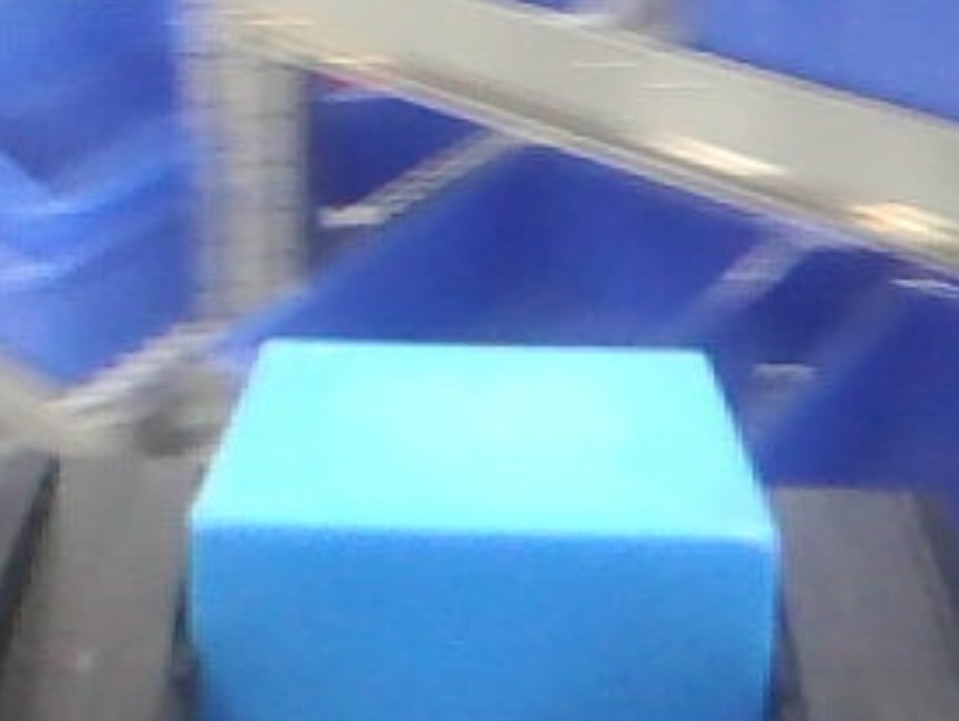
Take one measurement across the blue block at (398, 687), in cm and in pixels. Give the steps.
Real span ~ 3.2 cm
Edge pixels: (201, 683), (764, 695)
Span in the image = sqrt((764 - 201)**2 + (695 - 683)**2) = 563 px
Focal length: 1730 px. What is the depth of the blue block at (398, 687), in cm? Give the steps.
Depth = focal length * real span / span in the image = 1730 * 3.2 / 563 = 9.8 cm
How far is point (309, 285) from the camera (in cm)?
158.8
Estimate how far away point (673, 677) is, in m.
0.100
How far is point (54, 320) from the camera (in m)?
1.677
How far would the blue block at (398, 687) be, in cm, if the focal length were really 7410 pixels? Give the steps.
Depth = focal length * real span / span in the image = 7410 * 3.2 / 563 = 42.1 cm
